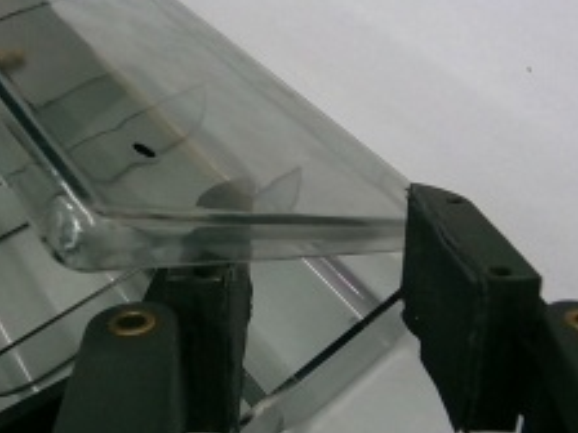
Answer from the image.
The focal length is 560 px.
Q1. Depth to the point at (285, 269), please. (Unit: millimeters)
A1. around 201 millimeters

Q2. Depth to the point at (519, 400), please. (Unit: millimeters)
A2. around 74 millimeters

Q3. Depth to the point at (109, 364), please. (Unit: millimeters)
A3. around 61 millimeters

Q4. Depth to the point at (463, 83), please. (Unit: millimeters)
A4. around 268 millimeters

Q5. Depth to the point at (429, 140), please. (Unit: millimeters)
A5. around 243 millimeters

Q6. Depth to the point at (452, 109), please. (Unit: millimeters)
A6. around 256 millimeters

